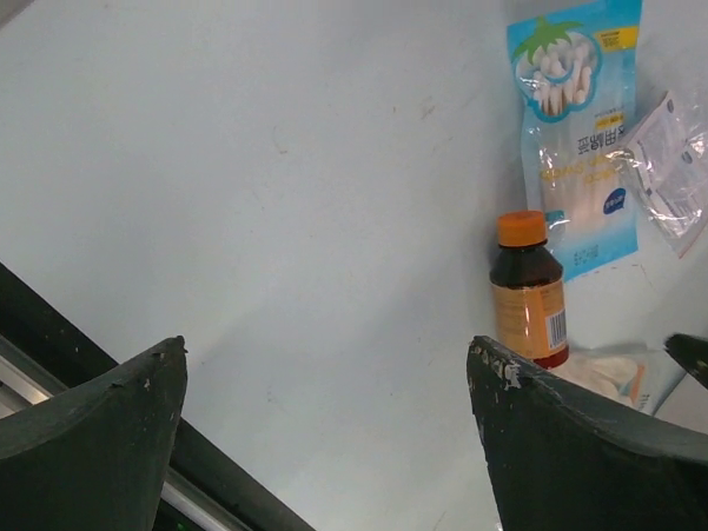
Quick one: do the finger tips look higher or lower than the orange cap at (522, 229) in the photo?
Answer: lower
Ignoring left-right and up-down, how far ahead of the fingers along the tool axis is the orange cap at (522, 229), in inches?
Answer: 5.5 inches
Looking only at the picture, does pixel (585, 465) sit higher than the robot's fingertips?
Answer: no
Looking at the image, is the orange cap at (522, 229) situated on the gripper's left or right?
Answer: right
